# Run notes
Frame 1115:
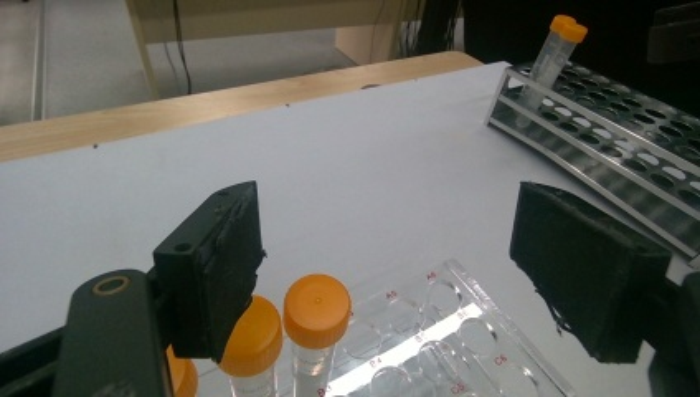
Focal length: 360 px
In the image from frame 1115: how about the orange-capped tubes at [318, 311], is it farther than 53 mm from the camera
yes

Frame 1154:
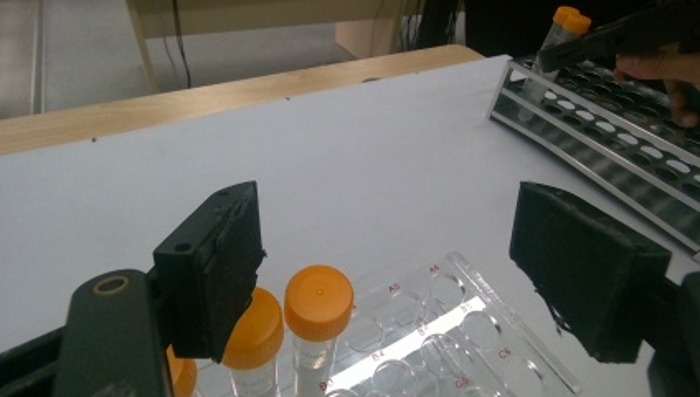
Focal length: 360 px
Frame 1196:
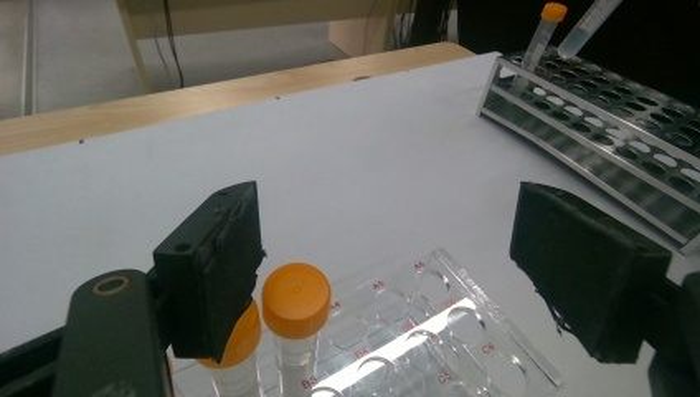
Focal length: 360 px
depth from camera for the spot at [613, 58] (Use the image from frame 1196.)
The spot at [613, 58] appears at a camera distance of 957 mm.

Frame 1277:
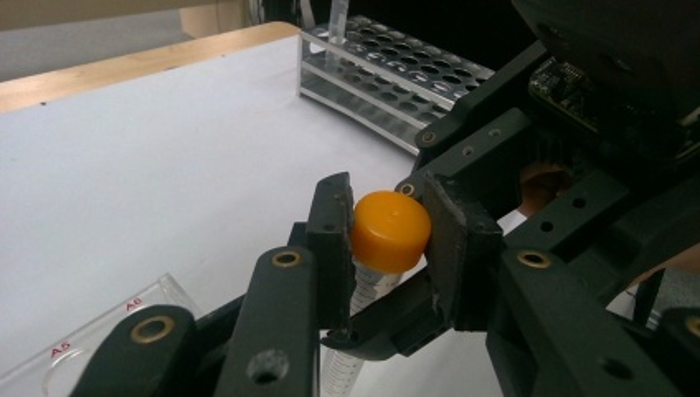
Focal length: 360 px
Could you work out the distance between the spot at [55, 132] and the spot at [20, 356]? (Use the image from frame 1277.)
The segment joining the spot at [55, 132] and the spot at [20, 356] has a length of 203 mm.

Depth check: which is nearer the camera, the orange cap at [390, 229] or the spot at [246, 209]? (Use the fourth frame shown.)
Checking the orange cap at [390, 229] against the spot at [246, 209], the one with less depth is the orange cap at [390, 229].

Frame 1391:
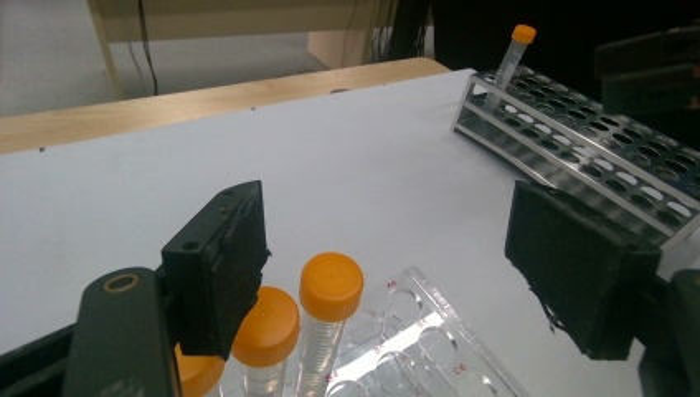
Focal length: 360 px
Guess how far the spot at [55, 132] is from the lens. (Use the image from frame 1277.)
The spot at [55, 132] appears at a camera distance of 306 mm.

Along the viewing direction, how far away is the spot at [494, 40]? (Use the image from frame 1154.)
The estimated depth of the spot at [494, 40] from the camera is 1336 mm.

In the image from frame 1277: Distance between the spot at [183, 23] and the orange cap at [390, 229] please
The vector from the spot at [183, 23] to the orange cap at [390, 229] has a length of 2551 mm.

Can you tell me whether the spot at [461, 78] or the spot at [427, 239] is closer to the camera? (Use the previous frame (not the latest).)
When the spot at [461, 78] and the spot at [427, 239] are compared by distance to the camera, the closer is the spot at [427, 239].

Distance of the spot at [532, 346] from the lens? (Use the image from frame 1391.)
From the lens, the spot at [532, 346] is about 245 mm away.

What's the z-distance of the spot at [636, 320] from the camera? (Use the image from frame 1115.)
Seen from the camera, the spot at [636, 320] lies at a depth of 68 mm.

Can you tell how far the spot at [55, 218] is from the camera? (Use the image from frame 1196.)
Measured from the camera, the spot at [55, 218] is 266 mm away.

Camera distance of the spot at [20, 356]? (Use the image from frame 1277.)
The spot at [20, 356] appears at a camera distance of 182 mm.

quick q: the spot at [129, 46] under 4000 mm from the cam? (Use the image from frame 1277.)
yes

